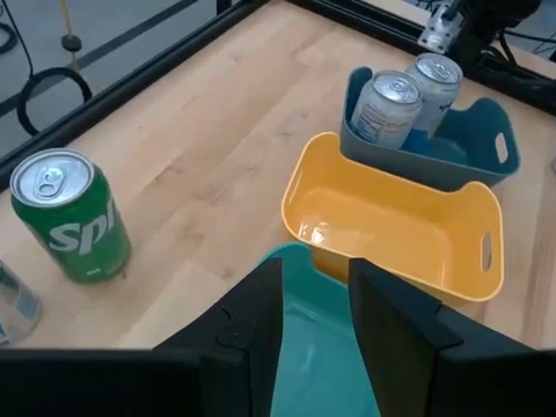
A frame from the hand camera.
If the green can at pixel [64, 204] were turned to face the silver can at pixel [434, 70], would it be facing to the left or right in the photo?
Answer: Right.
If the gripper and the silver can at pixel [434, 70] were listed in the camera's left-to-right order, would the silver can at pixel [434, 70] come last?
Answer: Yes.
